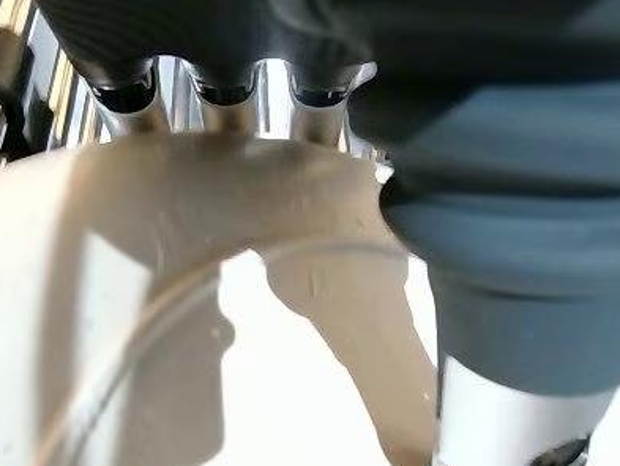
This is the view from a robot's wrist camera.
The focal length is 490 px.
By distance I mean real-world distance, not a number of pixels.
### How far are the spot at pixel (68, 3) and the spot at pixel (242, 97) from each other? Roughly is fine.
2 inches.

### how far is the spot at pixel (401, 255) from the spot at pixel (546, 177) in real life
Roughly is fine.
3 inches.

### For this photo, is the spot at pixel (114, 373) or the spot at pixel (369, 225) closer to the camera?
The spot at pixel (114, 373).

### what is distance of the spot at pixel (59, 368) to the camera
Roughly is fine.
3 inches.

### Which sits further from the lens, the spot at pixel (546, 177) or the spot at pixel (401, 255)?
The spot at pixel (401, 255).

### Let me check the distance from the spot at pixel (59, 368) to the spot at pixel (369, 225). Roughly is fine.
3 inches.

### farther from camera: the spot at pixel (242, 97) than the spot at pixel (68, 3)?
Yes.

